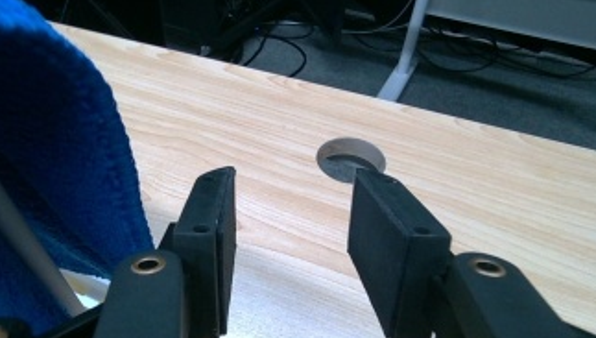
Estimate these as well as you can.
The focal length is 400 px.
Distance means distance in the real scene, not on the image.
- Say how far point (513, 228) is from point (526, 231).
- 7 mm
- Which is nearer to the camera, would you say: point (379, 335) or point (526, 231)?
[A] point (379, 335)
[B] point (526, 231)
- A
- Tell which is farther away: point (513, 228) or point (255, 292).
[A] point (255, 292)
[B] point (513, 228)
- B
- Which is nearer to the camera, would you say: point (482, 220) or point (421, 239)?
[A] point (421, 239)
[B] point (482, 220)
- A
